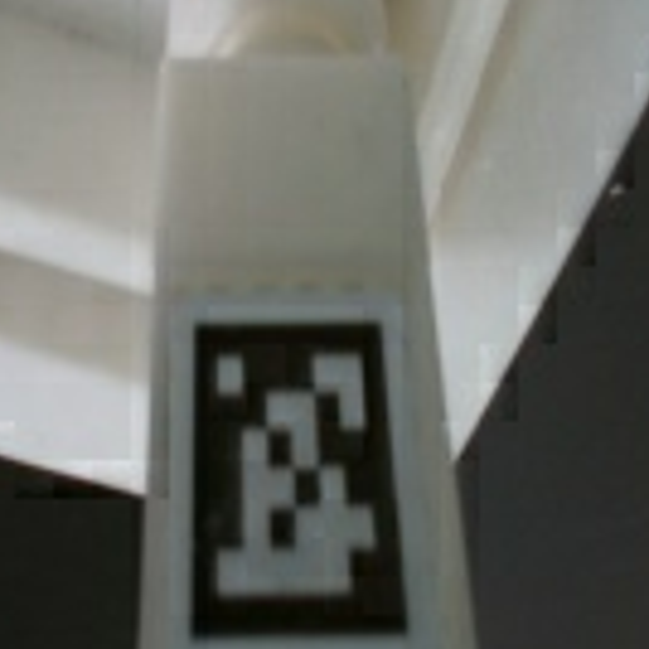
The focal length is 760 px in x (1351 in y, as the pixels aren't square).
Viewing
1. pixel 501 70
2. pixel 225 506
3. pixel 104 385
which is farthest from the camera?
pixel 104 385

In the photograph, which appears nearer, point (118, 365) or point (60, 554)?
point (118, 365)

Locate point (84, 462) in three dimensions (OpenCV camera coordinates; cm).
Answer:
(-4.7, 1.5, 14.8)

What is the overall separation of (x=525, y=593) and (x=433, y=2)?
0.476 ft

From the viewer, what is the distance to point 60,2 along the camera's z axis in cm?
13.1

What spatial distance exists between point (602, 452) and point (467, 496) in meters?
0.03

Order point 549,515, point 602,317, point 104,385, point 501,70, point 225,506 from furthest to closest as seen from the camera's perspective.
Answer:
point 549,515 > point 602,317 > point 104,385 > point 501,70 > point 225,506

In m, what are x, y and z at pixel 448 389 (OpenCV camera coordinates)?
(0.022, 0.007, 0.143)

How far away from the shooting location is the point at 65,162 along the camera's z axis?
0.12 metres

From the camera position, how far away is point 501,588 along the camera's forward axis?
0.23 metres

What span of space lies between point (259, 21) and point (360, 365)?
0.04 meters

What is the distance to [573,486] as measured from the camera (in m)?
0.21

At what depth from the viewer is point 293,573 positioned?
0.244 ft

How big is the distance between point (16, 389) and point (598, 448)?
5.61 inches

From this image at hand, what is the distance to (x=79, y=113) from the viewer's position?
12.9 cm

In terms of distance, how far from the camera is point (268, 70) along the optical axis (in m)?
0.10

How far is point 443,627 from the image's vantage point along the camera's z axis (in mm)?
75

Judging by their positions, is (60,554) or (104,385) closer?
(104,385)

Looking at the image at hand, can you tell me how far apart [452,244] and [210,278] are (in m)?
0.05

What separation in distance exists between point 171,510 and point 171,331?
0.041 ft

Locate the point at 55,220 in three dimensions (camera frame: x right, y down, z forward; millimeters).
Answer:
(-43, -9, 119)

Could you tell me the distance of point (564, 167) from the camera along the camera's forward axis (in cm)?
11.9
